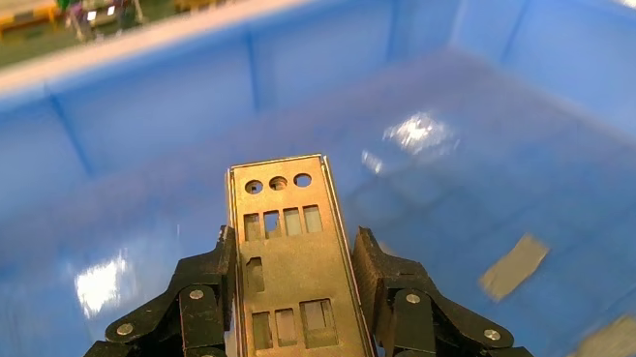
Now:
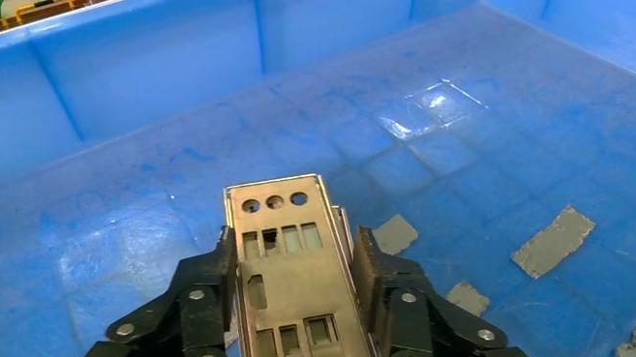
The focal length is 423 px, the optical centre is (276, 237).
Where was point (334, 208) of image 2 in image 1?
moved
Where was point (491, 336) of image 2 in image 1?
on the gripper
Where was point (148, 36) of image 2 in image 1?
[153, 83]
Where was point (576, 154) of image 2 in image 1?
[533, 187]
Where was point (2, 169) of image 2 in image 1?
[17, 205]
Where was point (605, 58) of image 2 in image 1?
[558, 98]
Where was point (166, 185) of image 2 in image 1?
[171, 218]
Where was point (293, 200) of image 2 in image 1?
moved
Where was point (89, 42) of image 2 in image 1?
[101, 91]
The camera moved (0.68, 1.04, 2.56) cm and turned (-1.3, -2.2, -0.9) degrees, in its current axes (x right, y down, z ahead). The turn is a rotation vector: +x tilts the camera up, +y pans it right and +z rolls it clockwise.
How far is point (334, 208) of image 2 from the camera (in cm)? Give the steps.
Match in image 1: it moved, so can't triangulate
Depth by eye ~ 17.9 cm
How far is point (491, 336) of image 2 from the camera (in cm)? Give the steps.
Match in image 1: it moves with the camera, so can't triangulate
Depth by eye ~ 10.5 cm
